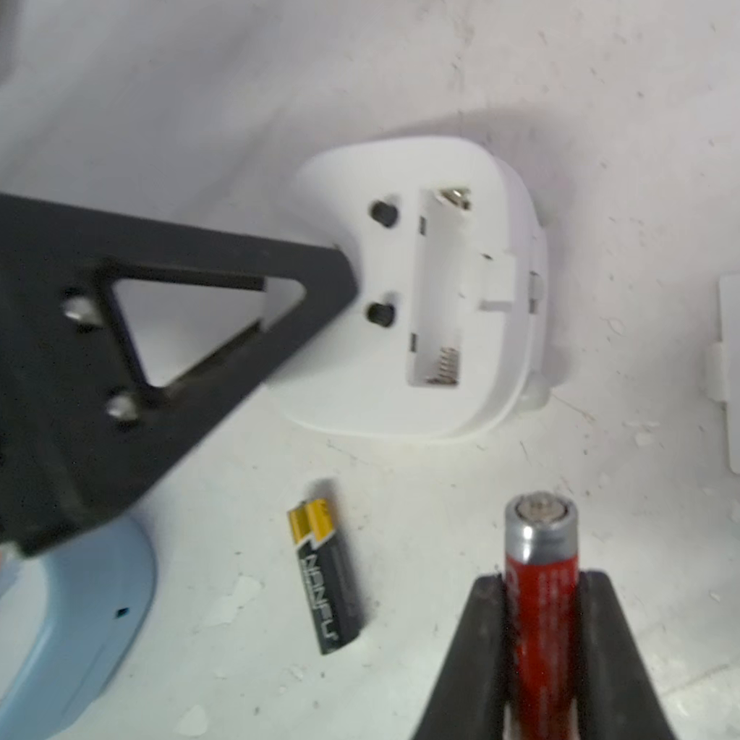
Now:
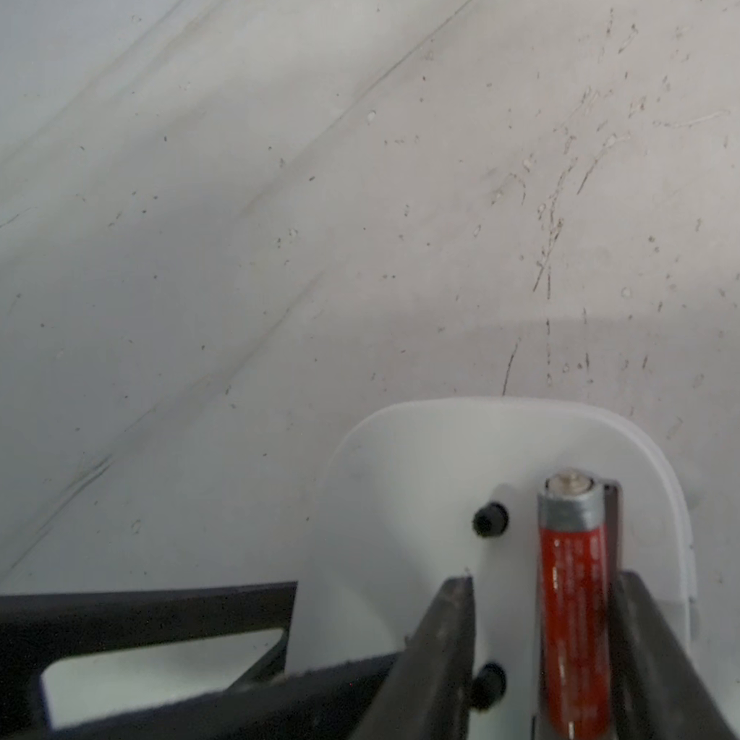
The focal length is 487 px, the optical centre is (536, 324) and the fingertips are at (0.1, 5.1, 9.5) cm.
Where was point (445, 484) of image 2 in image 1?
[356, 200]
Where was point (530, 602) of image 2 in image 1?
[411, 266]
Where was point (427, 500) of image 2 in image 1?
[344, 212]
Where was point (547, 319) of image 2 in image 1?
[459, 109]
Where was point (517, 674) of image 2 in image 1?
[403, 309]
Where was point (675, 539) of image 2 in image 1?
[517, 227]
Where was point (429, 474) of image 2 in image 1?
[351, 188]
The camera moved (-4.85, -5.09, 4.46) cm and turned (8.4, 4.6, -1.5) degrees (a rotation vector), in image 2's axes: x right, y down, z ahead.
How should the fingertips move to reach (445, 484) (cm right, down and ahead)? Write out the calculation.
Match in image 1: (356, 200)
Lens distortion: small, but non-square pixels can throw off triangulation
Depth by eye ≈ 11.2 cm
Right of the camera ≈ -2.1 cm
Down from the camera ≈ 3.4 cm
From the fingertips = (right, down, depth) − fingertips = (-2.1, 3.4, 11.2) − (0.1, 5.1, 9.5) = (-2.2, -1.7, 1.7) cm
Between the fingers? no
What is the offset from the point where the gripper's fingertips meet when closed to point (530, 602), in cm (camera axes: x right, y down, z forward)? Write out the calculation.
Match in image 1: (411, 266)
Lens distortion: small, but non-square pixels can throw off triangulation
Depth by eye ≈ 10.1 cm
Right of the camera ≈ -0.1 cm
Down from the camera ≈ 5.4 cm
From the fingertips = (right, down, depth) − fingertips = (-0.1, 5.4, 10.1) − (0.1, 5.1, 9.5) = (-0.2, 0.3, 0.6) cm
Between the fingers? yes
